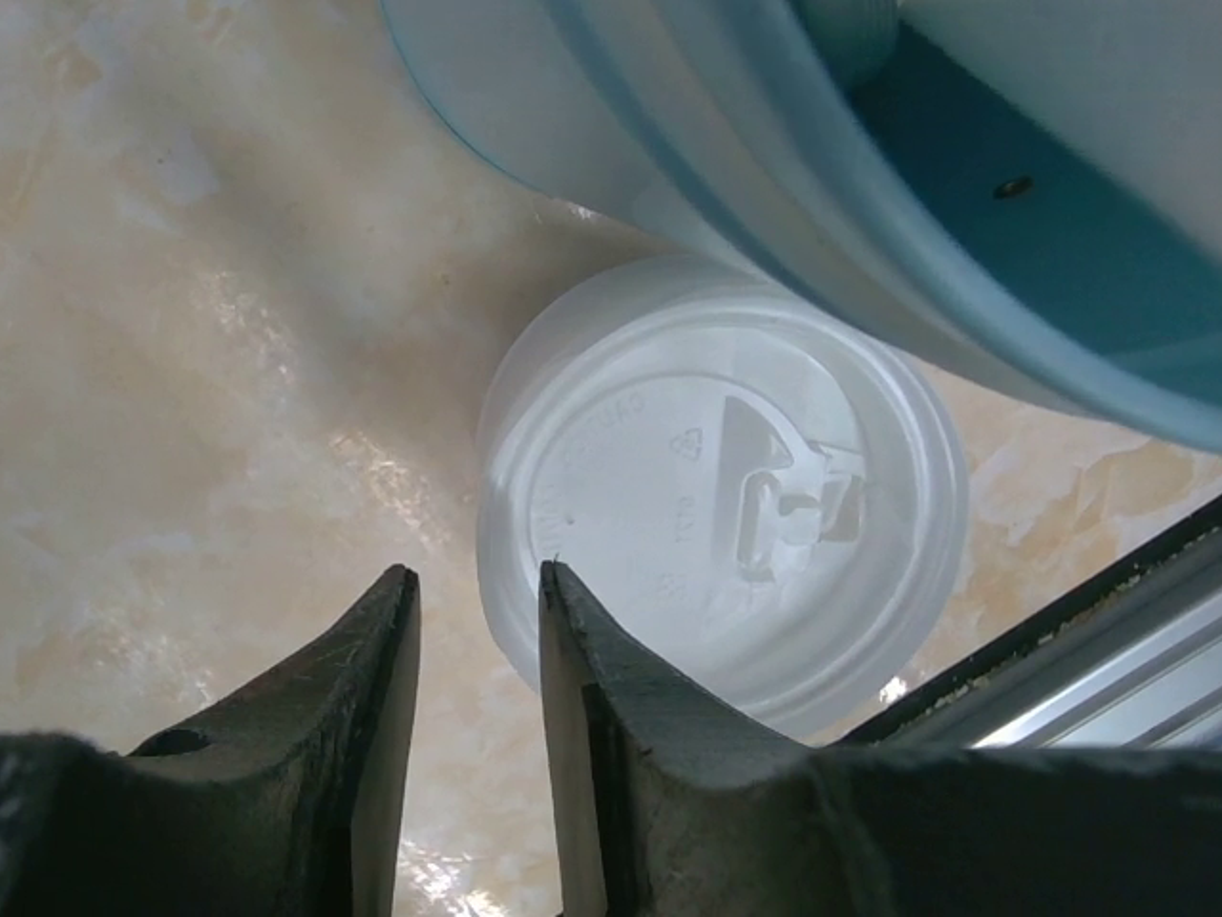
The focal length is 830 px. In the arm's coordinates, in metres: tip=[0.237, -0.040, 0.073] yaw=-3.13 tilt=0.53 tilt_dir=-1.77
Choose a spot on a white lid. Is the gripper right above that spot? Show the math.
White lid: pixel (722, 449)
Where the gripper would land: (453, 463)
Offset right in the picture ≈ 0.055 m
Offset up in the picture ≈ 0.013 m
Picture right, in the arm's axes = (cos(yaw), sin(yaw)) = (cos(-3.13), sin(-3.13)) = (-1.000, -0.012)
Picture up, in the arm's axes = (-sin(yaw), cos(yaw)) = (0.012, -1.000)
Move = offset right × picture right + offset up × picture up = 0.055 × (-1.000, -0.012) + 0.013 × (0.012, -1.000) = (-0.055, -0.014) m
New position = tip + move = (0.237, -0.040) + (-0.055, -0.014) = (0.182, -0.054) m
Distance to move = √((-0.055)² + (-0.014)²) = 0.057 m
Lined up (within 0.02 m)? 0.057 ≥ 0.02, so no
